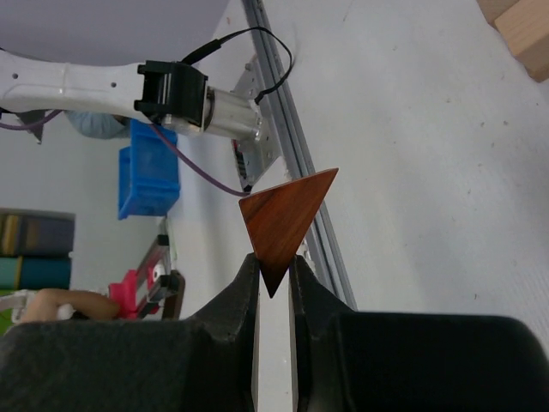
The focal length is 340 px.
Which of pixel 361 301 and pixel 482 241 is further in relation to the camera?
pixel 361 301

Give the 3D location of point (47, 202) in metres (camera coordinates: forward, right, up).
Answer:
(2.010, -1.408, 0.051)

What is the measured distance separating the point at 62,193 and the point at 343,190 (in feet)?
7.281

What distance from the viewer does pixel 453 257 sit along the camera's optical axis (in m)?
0.250

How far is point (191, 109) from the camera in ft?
1.347

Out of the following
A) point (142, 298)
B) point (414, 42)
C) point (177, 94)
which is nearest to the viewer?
point (414, 42)

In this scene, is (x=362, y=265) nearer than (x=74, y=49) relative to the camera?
Yes

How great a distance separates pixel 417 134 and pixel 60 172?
2351 millimetres

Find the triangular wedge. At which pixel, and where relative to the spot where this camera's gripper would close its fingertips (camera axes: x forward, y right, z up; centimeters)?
(286, 215), offset (-1.3, 0.3, 1.6)

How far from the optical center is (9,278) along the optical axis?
6.016 feet

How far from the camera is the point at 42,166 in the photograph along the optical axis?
2.052m

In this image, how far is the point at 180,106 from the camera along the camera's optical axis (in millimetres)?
400

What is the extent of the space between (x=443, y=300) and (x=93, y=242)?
2223 millimetres

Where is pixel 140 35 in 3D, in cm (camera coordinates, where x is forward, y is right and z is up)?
(65.0, -27.5, 34.2)

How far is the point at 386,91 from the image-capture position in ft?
1.047

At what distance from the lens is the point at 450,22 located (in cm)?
26.9

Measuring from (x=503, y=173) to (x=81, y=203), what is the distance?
2336 mm

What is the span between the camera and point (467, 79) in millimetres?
253
